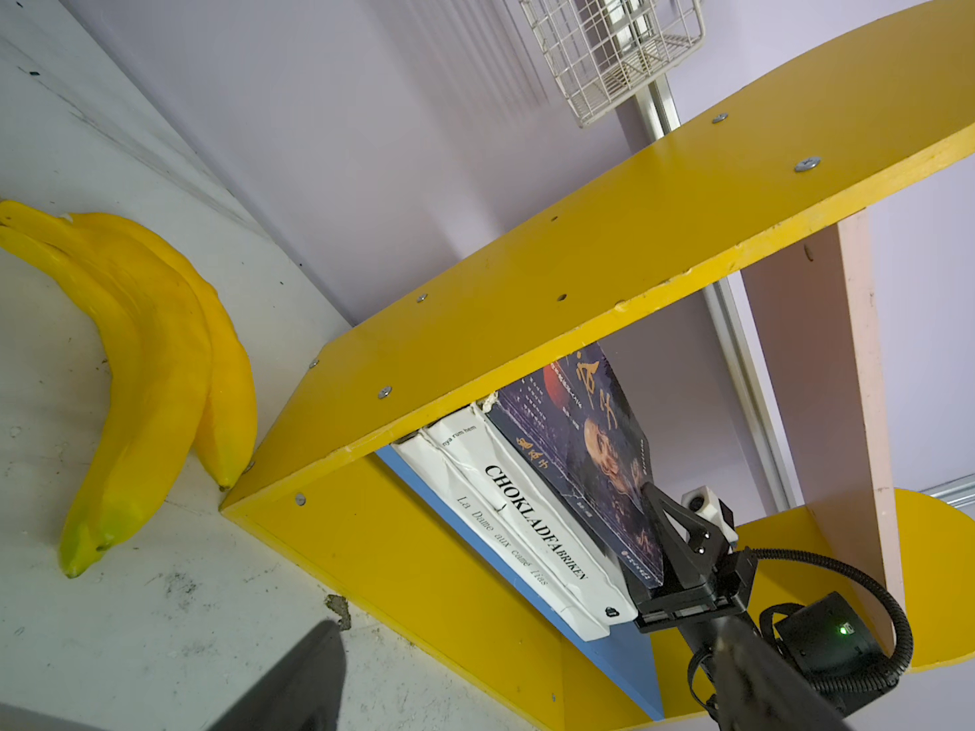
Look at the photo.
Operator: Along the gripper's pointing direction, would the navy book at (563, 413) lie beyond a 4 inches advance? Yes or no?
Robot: yes
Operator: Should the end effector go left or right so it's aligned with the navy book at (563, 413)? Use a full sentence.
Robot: Relative to the gripper, the navy book at (563, 413) is on the right.
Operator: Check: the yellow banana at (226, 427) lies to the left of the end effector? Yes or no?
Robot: yes
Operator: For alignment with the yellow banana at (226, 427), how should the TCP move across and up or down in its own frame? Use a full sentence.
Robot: It's 7.7 inches left and 2.2 inches down in the gripper's frame.
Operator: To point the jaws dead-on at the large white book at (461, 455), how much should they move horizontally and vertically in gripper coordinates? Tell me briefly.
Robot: Shift 1.8 inches left and 2.7 inches down.
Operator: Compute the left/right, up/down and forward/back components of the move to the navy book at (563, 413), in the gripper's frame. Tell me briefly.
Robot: It's 0.7 inches right, 2.7 inches down and 8.6 inches forward.
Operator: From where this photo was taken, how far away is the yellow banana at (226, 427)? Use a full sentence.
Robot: The yellow banana at (226, 427) has a depth from the camera of 11.1 inches.
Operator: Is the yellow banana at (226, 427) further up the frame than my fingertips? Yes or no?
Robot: Yes.
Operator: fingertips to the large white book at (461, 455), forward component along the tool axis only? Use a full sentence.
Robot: Moving straight along its axis, the tool tip reaches the level of the large white book at (461, 455) after 6.7 inches.
